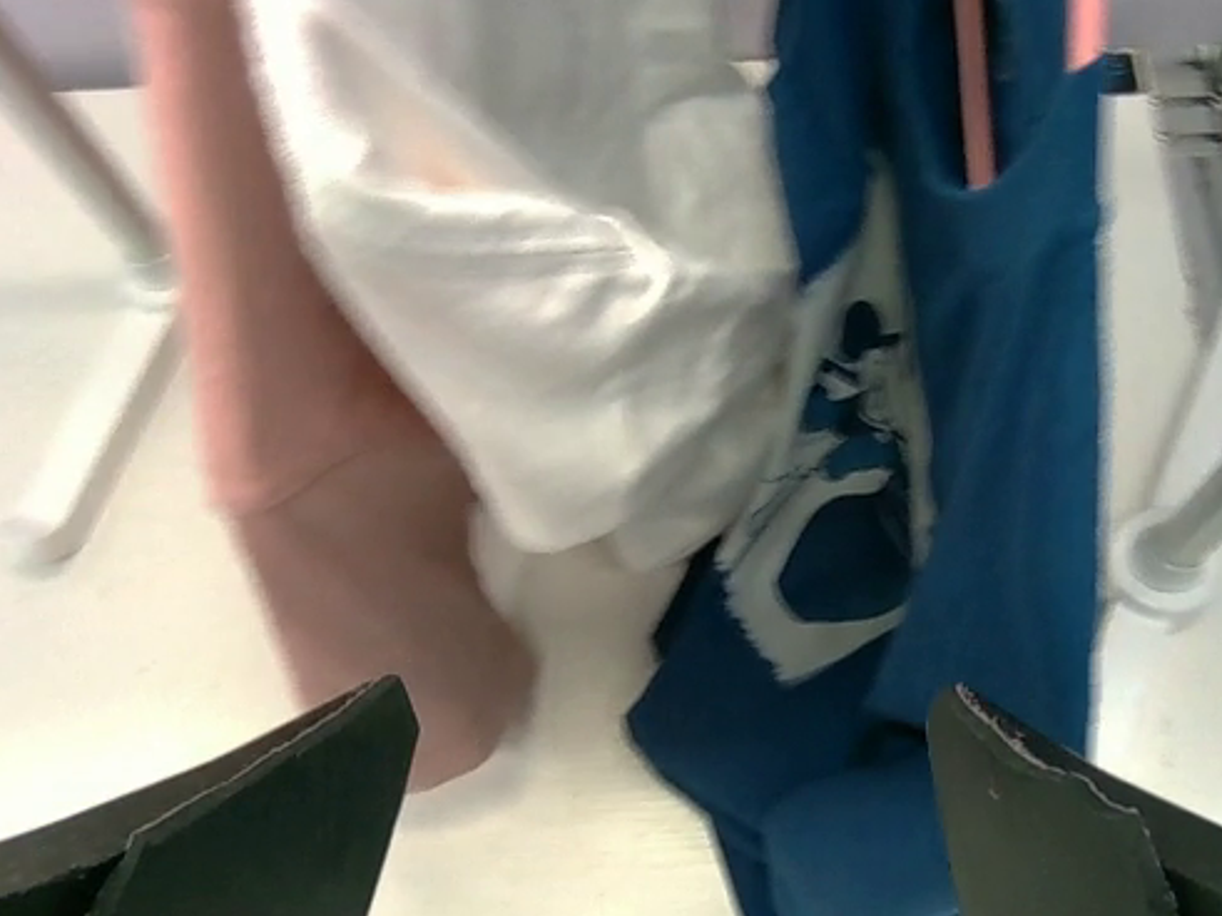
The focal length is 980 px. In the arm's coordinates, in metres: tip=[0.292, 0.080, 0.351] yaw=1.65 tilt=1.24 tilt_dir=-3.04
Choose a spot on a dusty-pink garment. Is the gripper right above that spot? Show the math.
Dusty-pink garment: at (347, 501)
Going straight down, the gripper lands at: (741, 872)
Error right in the picture ~ -0.113 m
Error up in the picture ~ 0.092 m
Picture right, in the arm's axes = (cos(yaw), sin(yaw)) = (cos(1.65), sin(1.65)) = (-0.079, 0.997)
Picture up, in the arm's axes = (-sin(yaw), cos(yaw)) = (-0.997, -0.079)
Move = error right * picture right + error up * picture up = -0.113 * (-0.079, 0.997) + 0.092 * (-0.997, -0.079) = (-0.083, -0.120) m
Target = tip + move = (0.292, 0.080) + (-0.083, -0.120) = (0.209, -0.040) m
Distance to move = sqrt((-0.083)**2 + (-0.120)**2) = 0.146 m
Lined up (within 0.02 m)? 0.146 >= 0.02, so no
